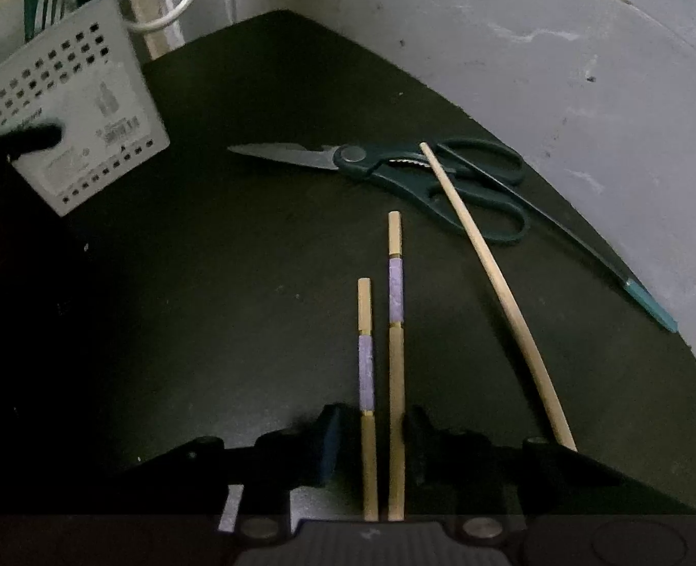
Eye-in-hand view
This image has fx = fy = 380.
Question: The point at (563, 501) is how far from the camera?
Answer: 5.5cm

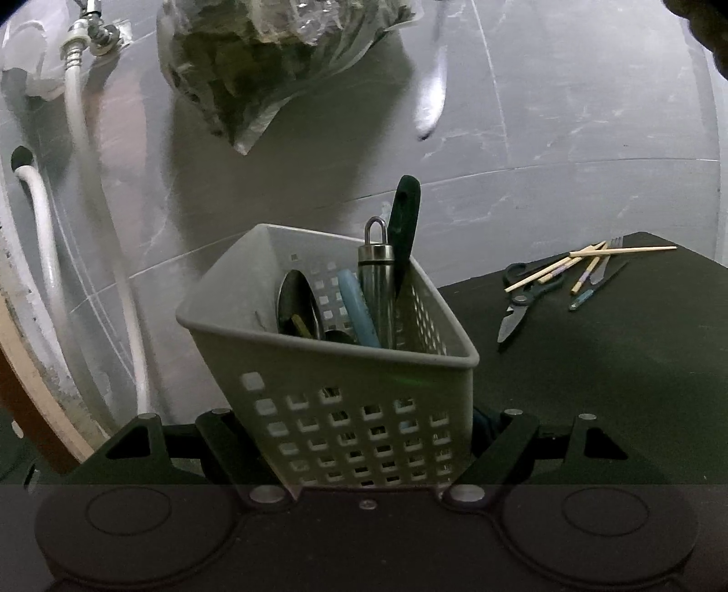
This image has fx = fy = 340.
Question: The point at (191, 67) is how far from the camera?
Answer: 16.7cm

